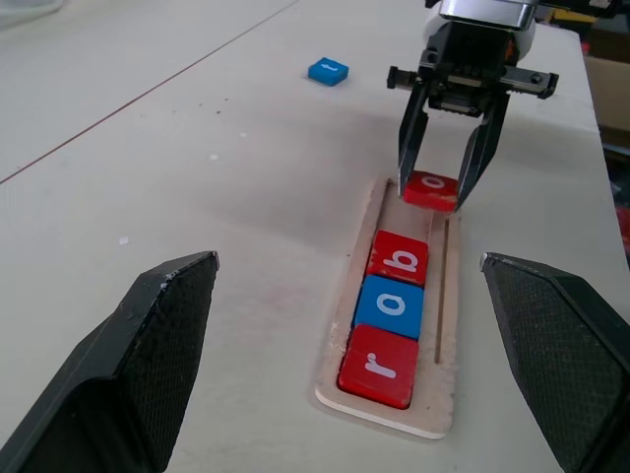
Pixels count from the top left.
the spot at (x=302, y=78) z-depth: 37.6 centimeters
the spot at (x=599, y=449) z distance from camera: 6.2 centimeters
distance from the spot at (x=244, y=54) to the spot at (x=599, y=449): 41.6 centimeters
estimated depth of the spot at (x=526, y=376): 8.2 centimeters
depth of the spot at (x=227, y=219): 24.1 centimeters
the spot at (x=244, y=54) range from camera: 39.4 centimeters
